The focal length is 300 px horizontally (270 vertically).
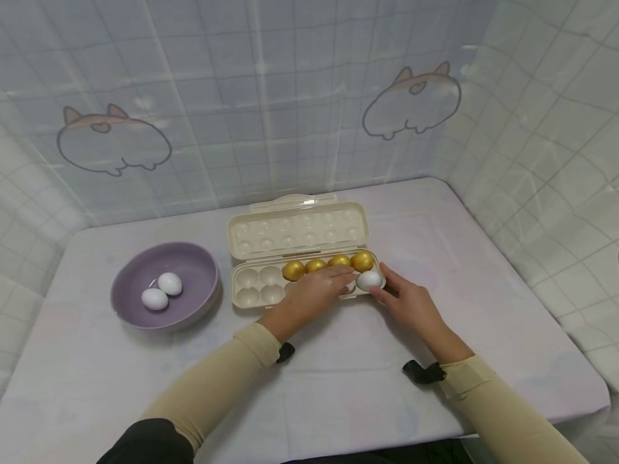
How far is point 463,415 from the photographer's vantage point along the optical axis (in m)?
0.453

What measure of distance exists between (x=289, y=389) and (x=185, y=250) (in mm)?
356

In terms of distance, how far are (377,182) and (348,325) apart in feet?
1.434

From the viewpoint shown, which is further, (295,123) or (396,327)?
(295,123)

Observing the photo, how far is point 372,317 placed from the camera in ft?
1.916

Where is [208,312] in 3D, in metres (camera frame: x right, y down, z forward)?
(-0.201, 0.177, 0.580)

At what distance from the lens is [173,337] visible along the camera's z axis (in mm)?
566

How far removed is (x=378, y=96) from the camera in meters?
0.598

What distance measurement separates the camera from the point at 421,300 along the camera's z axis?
1.731ft

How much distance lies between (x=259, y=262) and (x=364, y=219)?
0.248 metres

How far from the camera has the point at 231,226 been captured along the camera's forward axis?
0.633m

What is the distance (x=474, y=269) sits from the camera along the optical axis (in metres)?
0.648

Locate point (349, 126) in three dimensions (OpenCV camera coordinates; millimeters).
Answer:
(84, -250, 650)

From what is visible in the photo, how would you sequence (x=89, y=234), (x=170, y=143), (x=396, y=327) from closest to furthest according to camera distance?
(x=396, y=327) → (x=170, y=143) → (x=89, y=234)

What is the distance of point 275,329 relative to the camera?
469 mm

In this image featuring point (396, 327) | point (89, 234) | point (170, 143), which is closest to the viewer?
point (396, 327)

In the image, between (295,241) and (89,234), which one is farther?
(89,234)

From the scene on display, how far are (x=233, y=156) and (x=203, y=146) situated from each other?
0.217 ft

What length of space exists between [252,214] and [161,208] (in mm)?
287

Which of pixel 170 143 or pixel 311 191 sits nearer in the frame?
pixel 170 143

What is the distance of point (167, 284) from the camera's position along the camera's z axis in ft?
1.945

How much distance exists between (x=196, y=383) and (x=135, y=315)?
11.03 inches

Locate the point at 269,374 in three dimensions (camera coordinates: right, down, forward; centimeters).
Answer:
(-7.2, 27.9, 52.5)
